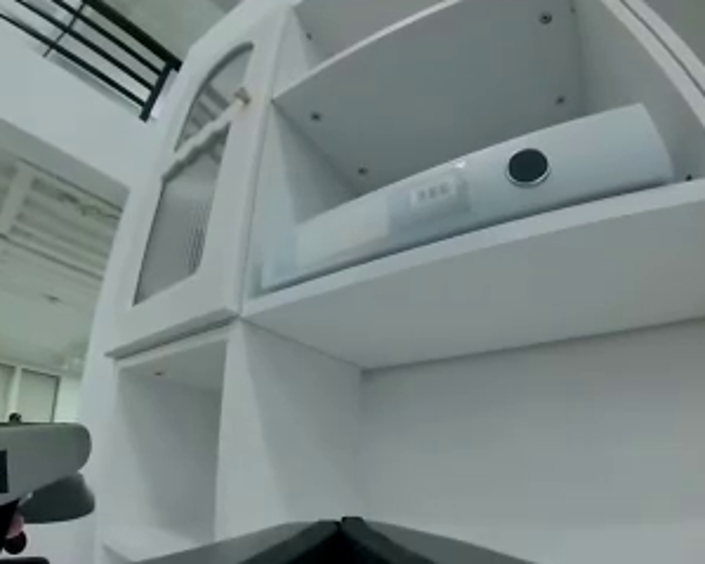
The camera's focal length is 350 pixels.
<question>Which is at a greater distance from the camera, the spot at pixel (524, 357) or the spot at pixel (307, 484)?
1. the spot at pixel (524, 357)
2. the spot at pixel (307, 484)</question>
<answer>1</answer>
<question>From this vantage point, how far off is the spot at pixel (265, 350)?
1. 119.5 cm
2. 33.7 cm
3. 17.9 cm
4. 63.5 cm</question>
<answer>2</answer>
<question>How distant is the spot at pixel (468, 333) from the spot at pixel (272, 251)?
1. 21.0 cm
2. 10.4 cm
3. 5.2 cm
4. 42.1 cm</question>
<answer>1</answer>
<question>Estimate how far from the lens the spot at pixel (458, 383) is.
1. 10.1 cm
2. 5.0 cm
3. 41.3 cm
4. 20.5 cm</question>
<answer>3</answer>
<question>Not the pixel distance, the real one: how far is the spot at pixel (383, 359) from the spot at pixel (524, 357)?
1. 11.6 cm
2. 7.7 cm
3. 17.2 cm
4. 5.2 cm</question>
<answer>3</answer>
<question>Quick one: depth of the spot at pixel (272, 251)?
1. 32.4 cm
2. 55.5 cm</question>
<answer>1</answer>
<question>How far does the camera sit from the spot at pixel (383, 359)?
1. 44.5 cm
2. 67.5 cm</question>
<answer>1</answer>
